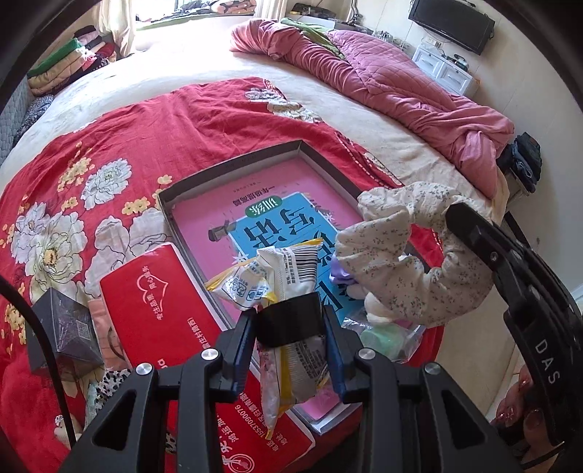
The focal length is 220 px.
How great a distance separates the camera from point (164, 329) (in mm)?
119

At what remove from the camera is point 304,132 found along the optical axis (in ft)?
1.163

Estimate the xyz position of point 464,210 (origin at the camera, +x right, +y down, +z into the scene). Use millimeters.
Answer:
(95, -24, 92)

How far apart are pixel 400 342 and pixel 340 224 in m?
0.164

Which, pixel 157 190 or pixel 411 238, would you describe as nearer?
pixel 157 190

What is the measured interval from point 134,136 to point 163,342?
419mm

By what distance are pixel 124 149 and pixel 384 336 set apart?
1.615 ft

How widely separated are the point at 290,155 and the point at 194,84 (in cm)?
40.1

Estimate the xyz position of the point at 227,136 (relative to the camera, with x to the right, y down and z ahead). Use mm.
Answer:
(-107, -205, 337)

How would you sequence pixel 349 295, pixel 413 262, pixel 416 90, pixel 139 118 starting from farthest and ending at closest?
pixel 416 90, pixel 139 118, pixel 349 295, pixel 413 262

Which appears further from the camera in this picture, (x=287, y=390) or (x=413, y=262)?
(x=413, y=262)

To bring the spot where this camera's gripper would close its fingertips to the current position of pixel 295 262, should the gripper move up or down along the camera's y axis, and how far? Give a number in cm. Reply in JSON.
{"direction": "up", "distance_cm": 3.1}

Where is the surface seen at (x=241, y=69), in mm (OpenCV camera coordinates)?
(-161, -624, 547)

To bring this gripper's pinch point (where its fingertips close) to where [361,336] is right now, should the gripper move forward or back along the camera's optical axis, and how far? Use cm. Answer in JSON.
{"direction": "forward", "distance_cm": 5.3}

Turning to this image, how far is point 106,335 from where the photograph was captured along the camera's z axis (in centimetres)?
15.3

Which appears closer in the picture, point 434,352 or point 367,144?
point 434,352

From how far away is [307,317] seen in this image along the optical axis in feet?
0.321

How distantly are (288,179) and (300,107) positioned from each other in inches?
11.04

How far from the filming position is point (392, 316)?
179mm

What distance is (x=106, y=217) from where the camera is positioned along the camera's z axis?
227mm

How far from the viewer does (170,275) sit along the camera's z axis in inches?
5.42

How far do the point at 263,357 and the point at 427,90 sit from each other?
0.852 meters

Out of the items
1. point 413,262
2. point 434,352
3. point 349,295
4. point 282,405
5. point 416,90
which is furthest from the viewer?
point 416,90

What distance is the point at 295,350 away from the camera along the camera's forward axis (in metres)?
0.095

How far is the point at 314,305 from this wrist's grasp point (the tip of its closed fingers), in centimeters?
3.4

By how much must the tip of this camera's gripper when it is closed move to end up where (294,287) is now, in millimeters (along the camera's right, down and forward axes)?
(3, -19, -23)

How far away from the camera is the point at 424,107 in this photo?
0.465 meters
